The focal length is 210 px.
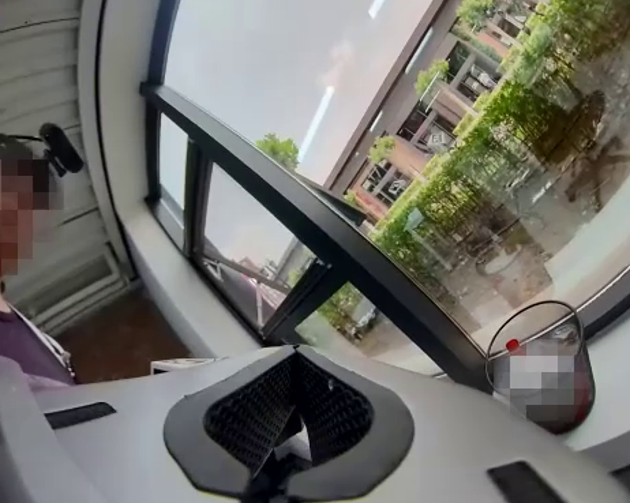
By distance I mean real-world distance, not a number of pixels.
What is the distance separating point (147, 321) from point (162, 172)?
1.37 meters

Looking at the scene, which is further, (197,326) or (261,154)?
(197,326)

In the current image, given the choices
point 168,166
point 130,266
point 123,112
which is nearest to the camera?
point 123,112

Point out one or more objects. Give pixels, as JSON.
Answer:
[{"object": "trash bin", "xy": [542, 370]}]

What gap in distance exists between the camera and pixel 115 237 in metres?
1.28

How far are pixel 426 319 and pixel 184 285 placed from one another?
121.5 cm

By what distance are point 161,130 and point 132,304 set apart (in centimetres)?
162.9

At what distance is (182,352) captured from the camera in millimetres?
1526

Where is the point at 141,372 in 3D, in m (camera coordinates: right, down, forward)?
(-1.440, 1.059, 1.248)

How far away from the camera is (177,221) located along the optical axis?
1.30m

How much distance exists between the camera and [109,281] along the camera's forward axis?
51.65 inches

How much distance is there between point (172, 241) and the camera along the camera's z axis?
47.56 inches

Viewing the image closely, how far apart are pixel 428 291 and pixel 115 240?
2178 mm

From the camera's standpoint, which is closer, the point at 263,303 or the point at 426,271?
the point at 426,271

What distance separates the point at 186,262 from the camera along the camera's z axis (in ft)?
3.85

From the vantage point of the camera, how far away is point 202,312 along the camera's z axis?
1042 mm

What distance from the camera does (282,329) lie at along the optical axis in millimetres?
974

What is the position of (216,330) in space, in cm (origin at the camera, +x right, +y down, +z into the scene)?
(-53.6, 44.3, 101.9)
